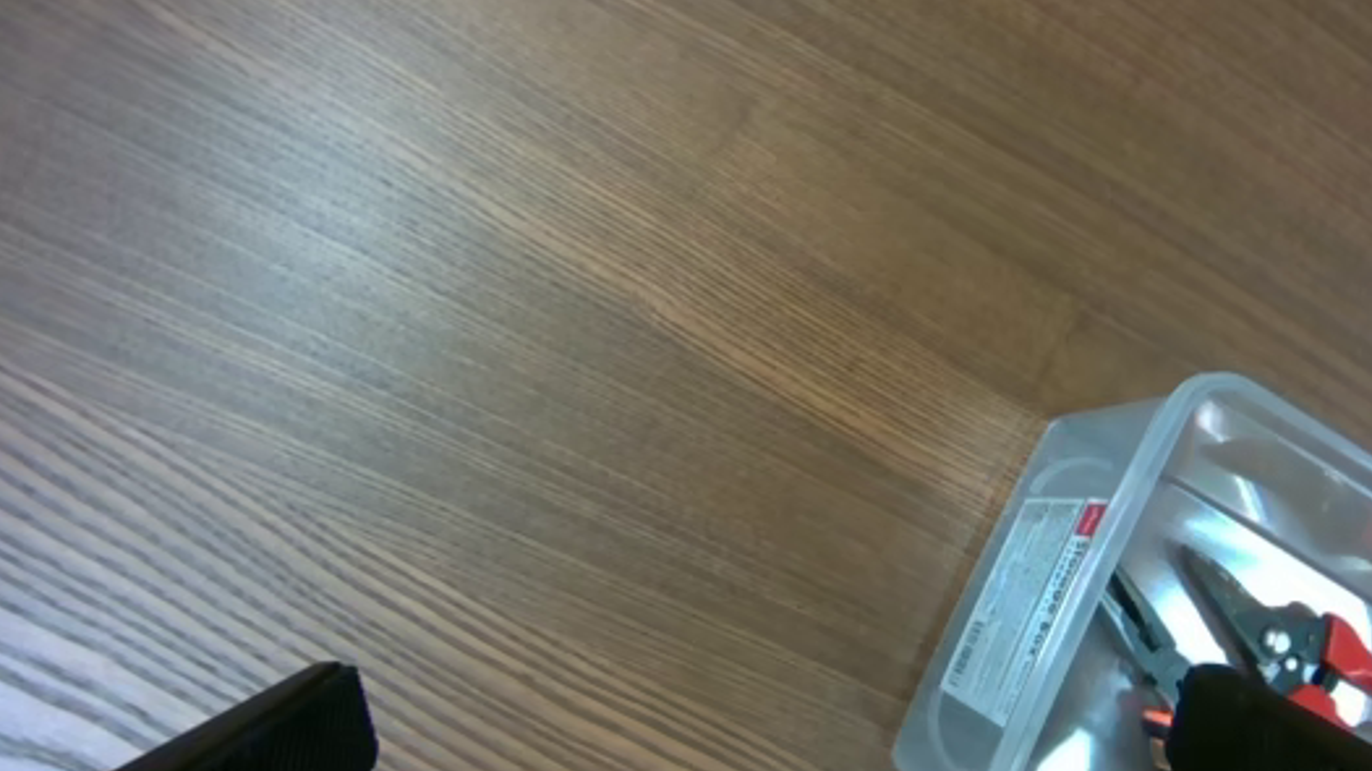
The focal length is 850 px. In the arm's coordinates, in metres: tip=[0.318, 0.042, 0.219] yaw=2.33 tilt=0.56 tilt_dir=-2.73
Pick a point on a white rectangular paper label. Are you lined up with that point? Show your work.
White rectangular paper label: at (1057, 521)
Where the gripper would land: (647, 532)
Error right in the picture ≈ 0.137 m
Error up in the picture ≈ 0.006 m
Picture right, in the arm's axes = (cos(yaw), sin(yaw)) = (cos(2.33), sin(2.33)) = (-0.688, 0.725)
Picture up, in the arm's axes = (-sin(yaw), cos(yaw)) = (-0.725, -0.688)
Move = error right × picture right + error up × picture up = 0.137 × (-0.688, 0.725) + 0.006 × (-0.725, -0.688) = (-0.099, 0.095) m
Target = tip + move = (0.318, 0.042) + (-0.099, 0.095) = (0.219, 0.137) m
Length of the move = √((-0.099)² + 0.095²) = 0.137 m
Lined up (within 0.02 m)? 0.137 ≥ 0.02, so no
